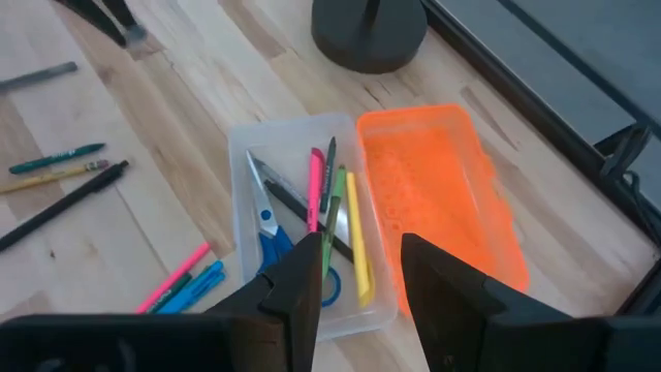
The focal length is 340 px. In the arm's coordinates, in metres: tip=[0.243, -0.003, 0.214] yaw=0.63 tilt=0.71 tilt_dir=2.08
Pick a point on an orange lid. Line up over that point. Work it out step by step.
Orange lid: pixel (437, 200)
Going straight down, the gripper lands at: (317, 287)
Error right in the image ≈ 0.132 m
Error up in the image ≈ 0.093 m
Image right, in the arm's axes = (cos(yaw), sin(yaw)) = (cos(0.63), sin(0.63)) = (0.808, 0.589)
Image up, in the arm's axes = (-sin(yaw), cos(yaw)) = (-0.589, 0.808)
Move = error right * image right + error up * image up = 0.132 * (0.808, 0.589) + 0.093 * (-0.589, 0.808) = (0.052, 0.153) m
New position = tip + move = (0.243, -0.003) + (0.052, 0.153) = (0.295, 0.150) m
Distance to move = sqrt(0.052^2 + 0.153^2) = 0.162 m
Lined up before the move (within 0.02 m)? 0.162 >= 0.02, so no
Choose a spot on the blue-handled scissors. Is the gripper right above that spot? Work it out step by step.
Blue-handled scissors: pixel (274, 239)
Going straight down, the gripper lands at: (317, 287)
Error right in the image ≈ -0.044 m
Error up in the image ≈ 0.045 m
Image right, in the arm's axes = (cos(yaw), sin(yaw)) = (cos(0.63), sin(0.63)) = (0.808, 0.589)
Image up, in the arm's axes = (-sin(yaw), cos(yaw)) = (-0.589, 0.808)
Move = error right * image right + error up * image up = -0.044 * (0.808, 0.589) + 0.045 * (-0.589, 0.808) = (-0.062, 0.010) m
New position = tip + move = (0.243, -0.003) + (-0.062, 0.010) = (0.181, 0.007) m
Distance to move = sqrt((-0.062)^2 + 0.010^2) = 0.063 m
Lined up (within 0.02 m)? 0.063 >= 0.02, so no
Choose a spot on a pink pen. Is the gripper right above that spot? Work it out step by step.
Pink pen: pixel (315, 181)
Going straight down, the gripper lands at: (317, 287)
Error right in the image ≈ -0.004 m
Error up in the image ≈ 0.105 m
Image right, in the arm's axes = (cos(yaw), sin(yaw)) = (cos(0.63), sin(0.63)) = (0.808, 0.589)
Image up, in the arm's axes = (-sin(yaw), cos(yaw)) = (-0.589, 0.808)
Move = error right * image right + error up * image up = -0.004 * (0.808, 0.589) + 0.105 * (-0.589, 0.808) = (-0.065, 0.082) m
New position = tip + move = (0.243, -0.003) + (-0.065, 0.082) = (0.178, 0.079) m
Distance to move = sqrt((-0.065)^2 + 0.082^2) = 0.105 m
Lined up (within 0.02 m)? 0.105 >= 0.02, so no
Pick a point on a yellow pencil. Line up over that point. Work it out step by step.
Yellow pencil: pixel (39, 180)
Going straight down, the gripper lands at: (317, 287)
Error right in the image ≈ -0.281 m
Error up in the image ≈ 0.100 m
Image right, in the arm's axes = (cos(yaw), sin(yaw)) = (cos(0.63), sin(0.63)) = (0.808, 0.589)
Image up, in the arm's axes = (-sin(yaw), cos(yaw)) = (-0.589, 0.808)
Move = error right * image right + error up * image up = -0.281 * (0.808, 0.589) + 0.100 * (-0.589, 0.808) = (-0.286, -0.085) m
New position = tip + move = (0.243, -0.003) + (-0.286, -0.085) = (-0.043, -0.088) m
Distance to move = sqrt((-0.286)^2 + (-0.085)^2) = 0.298 m
Lined up before the move (within 0.02 m)? 0.298 >= 0.02, so no
